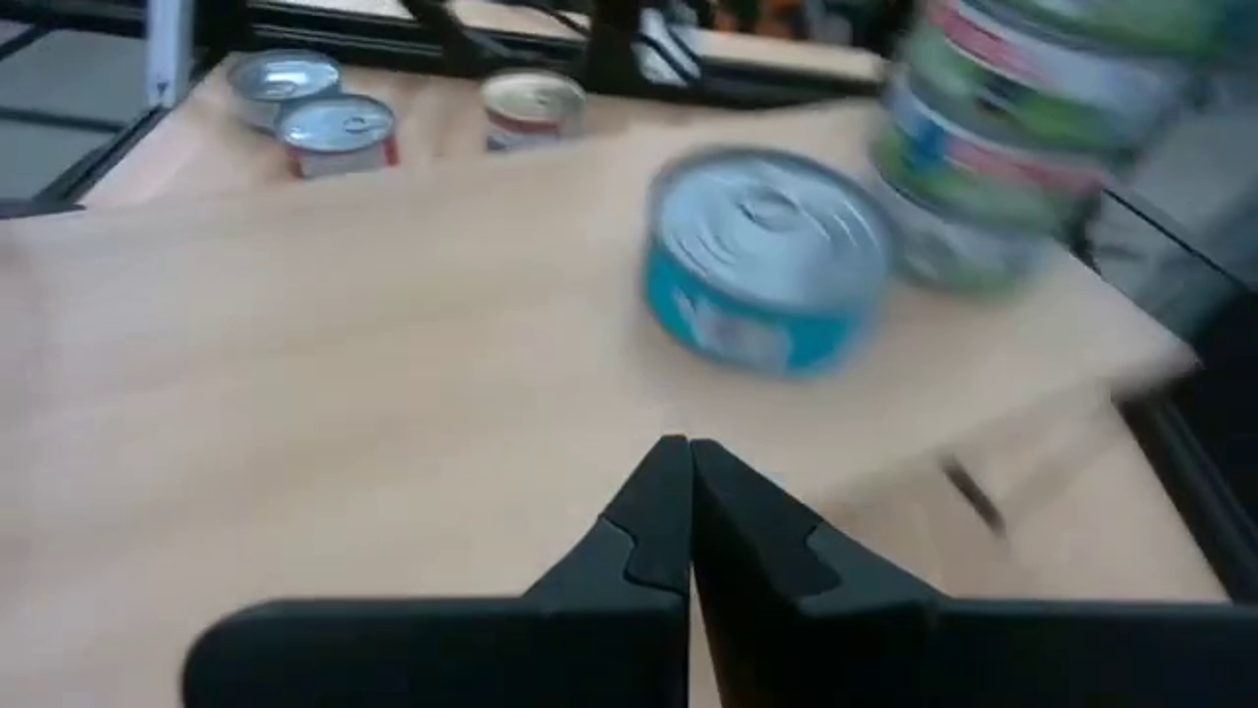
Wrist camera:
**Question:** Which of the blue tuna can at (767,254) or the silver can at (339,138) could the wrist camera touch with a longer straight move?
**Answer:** the silver can

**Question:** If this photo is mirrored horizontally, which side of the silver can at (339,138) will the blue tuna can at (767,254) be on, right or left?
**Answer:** left

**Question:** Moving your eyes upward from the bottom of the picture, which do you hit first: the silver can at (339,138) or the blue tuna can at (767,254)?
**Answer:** the blue tuna can

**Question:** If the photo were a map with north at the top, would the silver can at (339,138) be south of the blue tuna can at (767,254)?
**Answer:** no

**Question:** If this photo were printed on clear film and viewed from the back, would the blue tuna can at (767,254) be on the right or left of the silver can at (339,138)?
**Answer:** left

